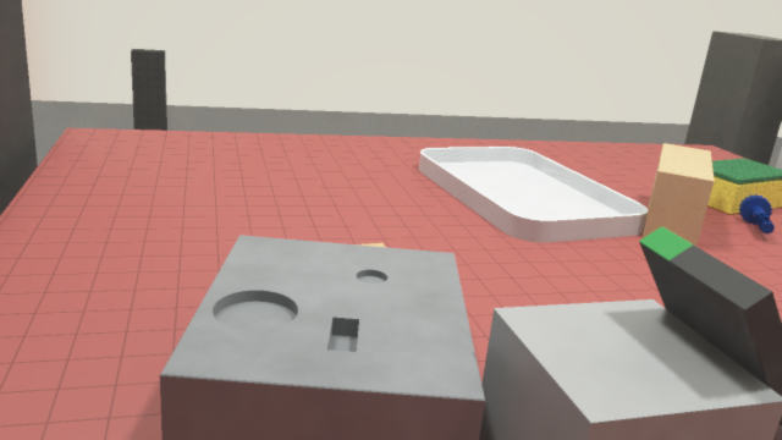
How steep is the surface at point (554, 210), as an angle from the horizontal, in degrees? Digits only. 0
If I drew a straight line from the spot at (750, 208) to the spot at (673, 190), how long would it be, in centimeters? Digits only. 14.0
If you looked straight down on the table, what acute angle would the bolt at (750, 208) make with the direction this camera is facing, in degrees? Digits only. 15
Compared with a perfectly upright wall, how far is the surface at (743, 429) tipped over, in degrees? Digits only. 0
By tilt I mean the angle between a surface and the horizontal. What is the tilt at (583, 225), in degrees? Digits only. 89
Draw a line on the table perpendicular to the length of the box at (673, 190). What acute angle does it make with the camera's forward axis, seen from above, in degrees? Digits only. 67
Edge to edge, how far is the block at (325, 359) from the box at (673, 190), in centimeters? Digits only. 27.4
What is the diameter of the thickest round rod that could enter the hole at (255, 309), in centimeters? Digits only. 4.1
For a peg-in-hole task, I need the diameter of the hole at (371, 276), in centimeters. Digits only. 1.8
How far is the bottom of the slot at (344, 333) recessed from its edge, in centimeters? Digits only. 1.0
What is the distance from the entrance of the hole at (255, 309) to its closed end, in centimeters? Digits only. 0.6
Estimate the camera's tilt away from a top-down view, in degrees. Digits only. 70
